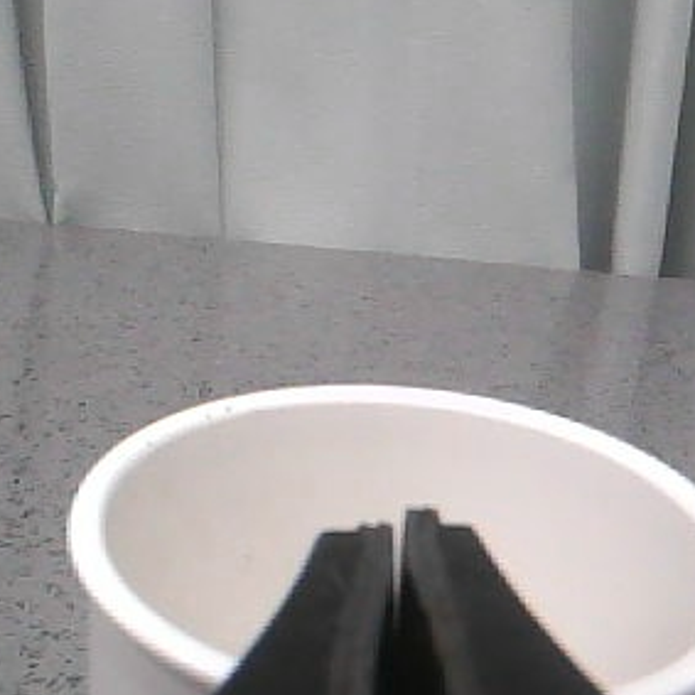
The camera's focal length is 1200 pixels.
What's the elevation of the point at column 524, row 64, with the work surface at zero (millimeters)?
101
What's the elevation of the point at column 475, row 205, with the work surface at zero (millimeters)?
27
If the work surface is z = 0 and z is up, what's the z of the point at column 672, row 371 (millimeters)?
0
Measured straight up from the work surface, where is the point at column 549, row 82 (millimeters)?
93
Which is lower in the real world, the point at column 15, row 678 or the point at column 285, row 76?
point at column 15, row 678
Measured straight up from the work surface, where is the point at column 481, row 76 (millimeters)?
93
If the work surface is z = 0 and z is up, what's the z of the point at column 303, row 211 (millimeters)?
16
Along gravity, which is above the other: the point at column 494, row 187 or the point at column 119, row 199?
point at column 494, row 187
